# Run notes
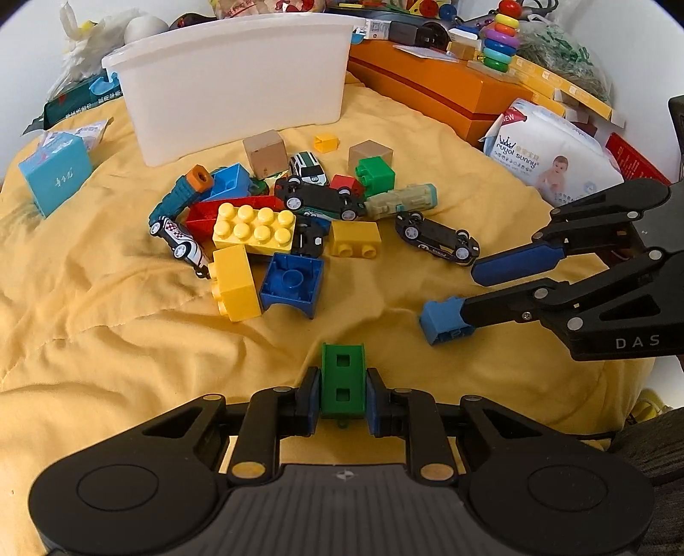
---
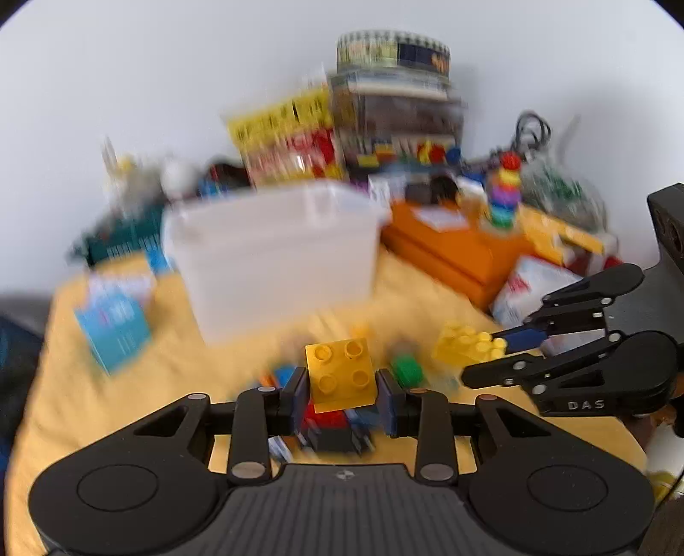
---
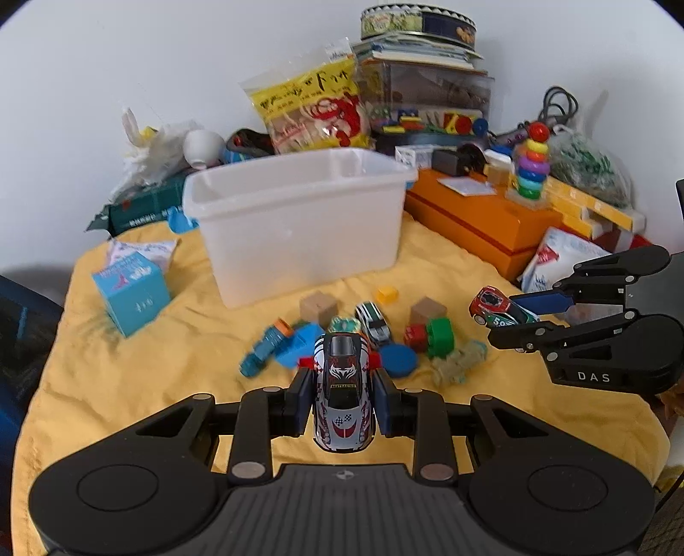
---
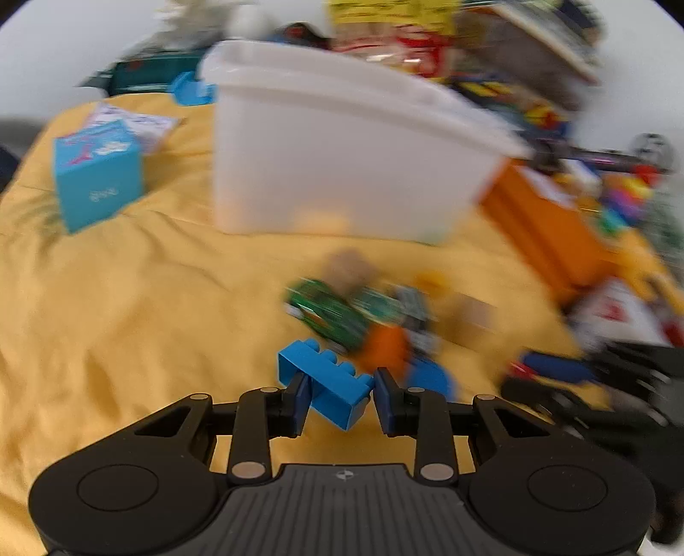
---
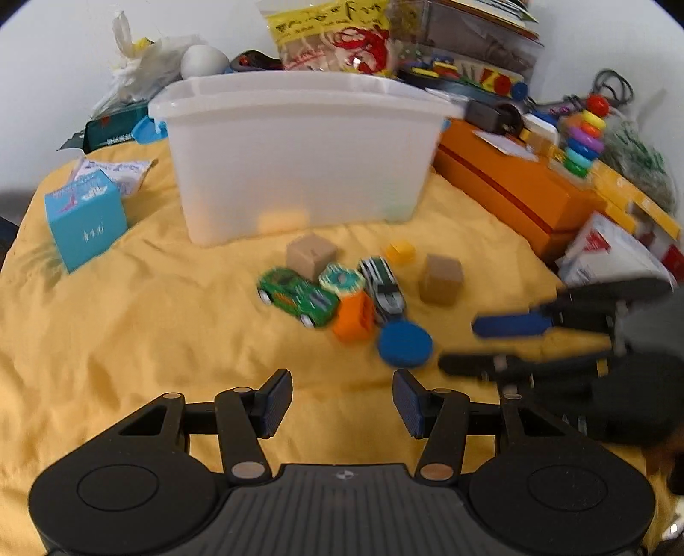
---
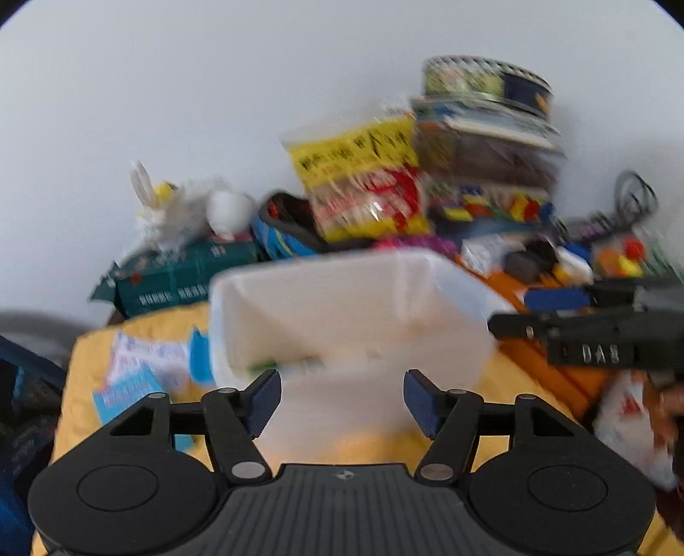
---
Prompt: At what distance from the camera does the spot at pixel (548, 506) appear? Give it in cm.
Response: 4.3 cm

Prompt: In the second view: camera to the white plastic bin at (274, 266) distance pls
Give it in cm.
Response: 35.0 cm

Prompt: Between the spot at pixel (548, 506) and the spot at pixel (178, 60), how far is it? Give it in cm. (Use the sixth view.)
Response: 75.0 cm

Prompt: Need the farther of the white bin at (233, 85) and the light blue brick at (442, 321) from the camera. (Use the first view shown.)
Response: The white bin

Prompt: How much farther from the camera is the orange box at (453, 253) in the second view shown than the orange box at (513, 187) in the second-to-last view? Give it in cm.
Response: 12.5 cm

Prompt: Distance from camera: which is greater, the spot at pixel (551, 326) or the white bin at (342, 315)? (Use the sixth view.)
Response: The white bin at (342, 315)

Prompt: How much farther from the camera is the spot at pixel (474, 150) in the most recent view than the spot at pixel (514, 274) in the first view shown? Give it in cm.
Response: 33.0 cm

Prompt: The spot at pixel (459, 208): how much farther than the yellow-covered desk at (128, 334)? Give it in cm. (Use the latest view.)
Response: 16.0 cm

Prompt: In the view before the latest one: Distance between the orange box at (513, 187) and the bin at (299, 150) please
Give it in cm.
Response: 27.1 cm

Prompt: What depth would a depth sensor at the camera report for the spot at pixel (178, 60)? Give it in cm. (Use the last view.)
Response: 43.4 cm

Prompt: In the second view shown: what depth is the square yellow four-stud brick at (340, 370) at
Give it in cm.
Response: 14.9 cm

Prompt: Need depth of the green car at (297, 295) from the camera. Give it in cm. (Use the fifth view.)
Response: 22.6 cm

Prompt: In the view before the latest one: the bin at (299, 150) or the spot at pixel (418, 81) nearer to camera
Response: The bin at (299, 150)

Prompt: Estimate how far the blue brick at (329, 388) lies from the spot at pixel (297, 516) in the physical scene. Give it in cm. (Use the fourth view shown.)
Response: 9.1 cm

